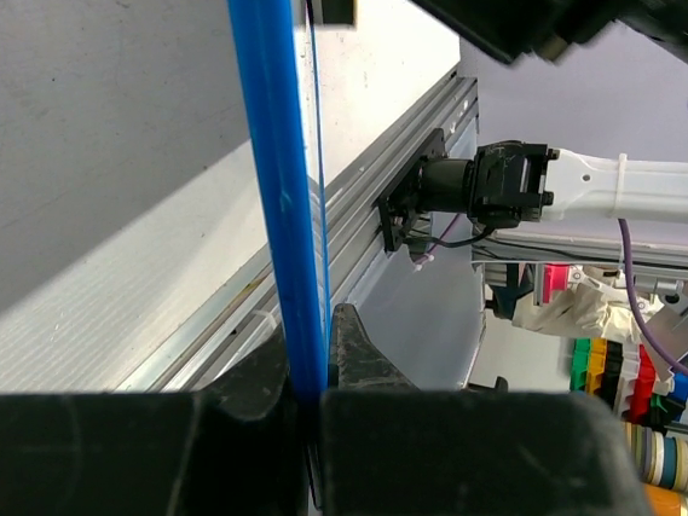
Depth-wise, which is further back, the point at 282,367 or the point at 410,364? The point at 410,364.
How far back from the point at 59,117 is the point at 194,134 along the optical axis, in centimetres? 6.4 centimetres.
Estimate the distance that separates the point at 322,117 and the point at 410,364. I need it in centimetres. 38.0 centimetres.
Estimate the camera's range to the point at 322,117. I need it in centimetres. 36.9 centimetres.
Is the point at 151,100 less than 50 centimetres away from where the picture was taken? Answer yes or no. Yes.
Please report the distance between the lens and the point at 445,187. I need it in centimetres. 52.7 centimetres.
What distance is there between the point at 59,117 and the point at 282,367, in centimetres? 16.4 centimetres.
